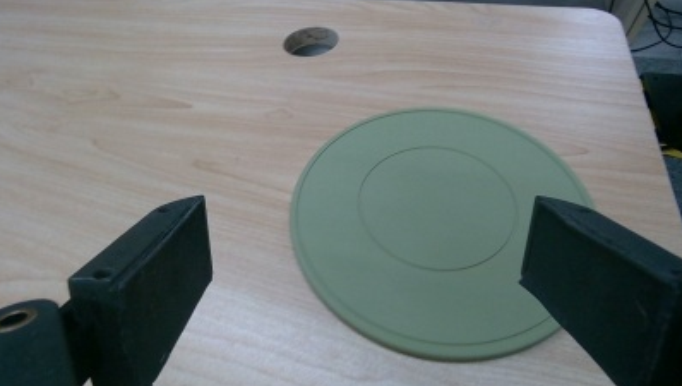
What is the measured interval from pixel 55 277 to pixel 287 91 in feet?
0.620

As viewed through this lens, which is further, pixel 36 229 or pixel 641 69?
pixel 641 69

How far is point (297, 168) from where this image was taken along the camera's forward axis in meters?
0.234

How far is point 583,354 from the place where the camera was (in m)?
0.156

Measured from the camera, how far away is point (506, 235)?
0.188m

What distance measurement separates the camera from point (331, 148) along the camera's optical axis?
0.236 meters

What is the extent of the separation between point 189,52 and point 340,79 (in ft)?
0.497

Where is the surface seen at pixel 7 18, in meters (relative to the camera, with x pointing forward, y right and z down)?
(0.423, -0.388, -0.203)

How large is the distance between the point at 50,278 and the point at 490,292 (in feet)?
0.754

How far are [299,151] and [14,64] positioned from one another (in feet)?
1.067

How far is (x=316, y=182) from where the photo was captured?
0.219 meters

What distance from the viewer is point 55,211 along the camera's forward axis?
23.1cm

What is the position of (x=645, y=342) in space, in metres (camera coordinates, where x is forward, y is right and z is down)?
(0.063, 0.051, 0.025)

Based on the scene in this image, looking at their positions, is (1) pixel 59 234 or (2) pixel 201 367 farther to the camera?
(1) pixel 59 234

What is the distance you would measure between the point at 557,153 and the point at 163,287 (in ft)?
0.747

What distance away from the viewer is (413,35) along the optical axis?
0.319 m

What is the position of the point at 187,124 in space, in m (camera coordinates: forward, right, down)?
(0.273, -0.113, -0.051)

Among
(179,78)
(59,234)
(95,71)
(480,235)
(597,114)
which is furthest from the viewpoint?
(95,71)

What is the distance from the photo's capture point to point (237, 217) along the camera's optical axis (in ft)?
0.707

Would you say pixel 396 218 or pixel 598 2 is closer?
pixel 396 218

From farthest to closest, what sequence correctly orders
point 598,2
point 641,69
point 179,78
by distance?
point 598,2 > point 641,69 > point 179,78

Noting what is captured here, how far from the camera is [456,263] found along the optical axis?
18.1 cm

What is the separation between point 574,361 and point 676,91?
4.171 ft
